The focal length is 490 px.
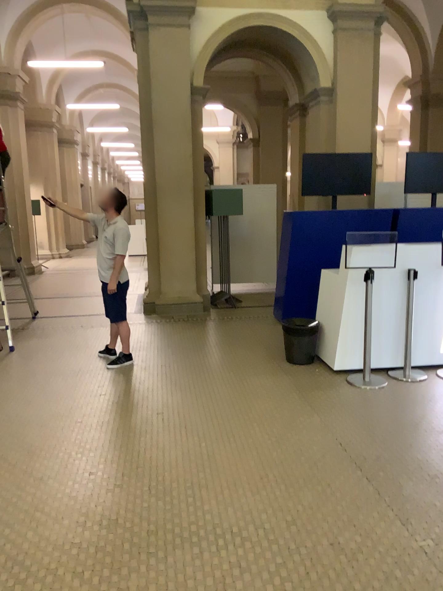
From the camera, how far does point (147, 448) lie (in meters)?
3.15

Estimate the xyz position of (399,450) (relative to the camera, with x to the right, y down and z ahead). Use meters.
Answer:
(1.10, 0.98, 3.06)

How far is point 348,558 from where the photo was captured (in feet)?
6.99

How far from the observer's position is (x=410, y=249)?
4.34 meters

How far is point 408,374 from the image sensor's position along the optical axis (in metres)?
4.40

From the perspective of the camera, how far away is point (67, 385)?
4293mm

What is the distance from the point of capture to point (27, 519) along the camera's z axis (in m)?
2.44

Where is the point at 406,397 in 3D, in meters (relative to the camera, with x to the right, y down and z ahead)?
(1.47, 0.83, 3.92)

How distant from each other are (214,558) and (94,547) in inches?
21.9

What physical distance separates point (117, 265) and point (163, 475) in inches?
93.2

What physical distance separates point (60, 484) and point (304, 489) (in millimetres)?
1356

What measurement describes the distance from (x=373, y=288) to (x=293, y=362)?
1.05 meters

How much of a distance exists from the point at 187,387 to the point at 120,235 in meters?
1.55

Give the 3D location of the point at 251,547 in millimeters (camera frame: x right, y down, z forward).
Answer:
(131, 1144, 2217)

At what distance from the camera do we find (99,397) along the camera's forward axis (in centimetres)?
402

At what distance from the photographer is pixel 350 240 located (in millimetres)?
4172

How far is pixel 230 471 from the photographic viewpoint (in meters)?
2.86

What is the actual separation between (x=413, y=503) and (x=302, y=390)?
162 cm
